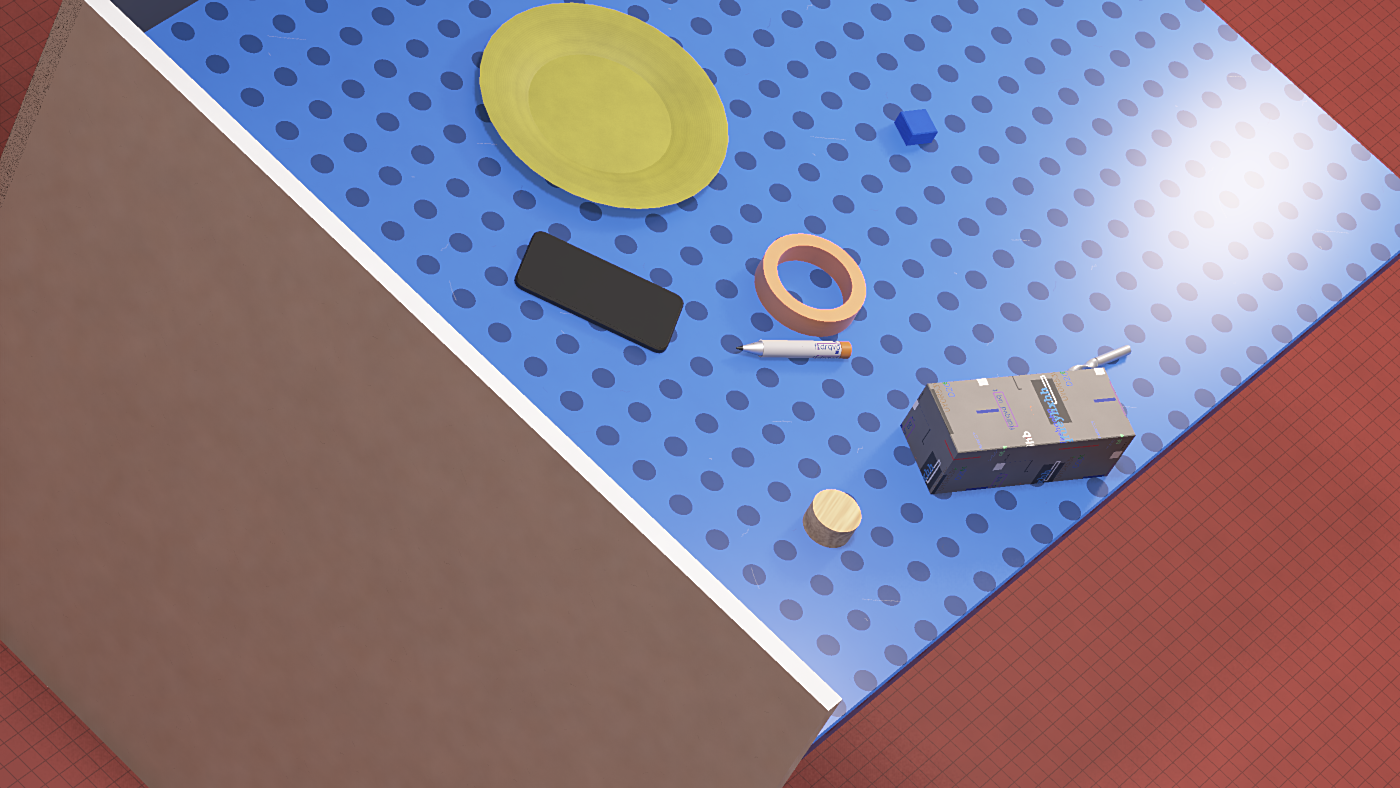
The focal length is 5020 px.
Checking: how far is the phone located at (599,292) from my camera right now (m)? 4.63
Depth to pixel (1066,550), please. In m, please. 5.59
Could you figure out which of pixel (1156,643) and the box located at (1017,430) is farther away? pixel (1156,643)
If I'm looking through this camera, how far away is pixel (1293,121) (m)? 5.12
What's the depth to the marker located at (799,349) (m)? 4.67
Please tell me the depth of pixel (596,293) as seen from the camera. In m, please. 4.63
What's the spatial distance between the box located at (1017,430) and the phone located at (599,292) (m)? 0.41
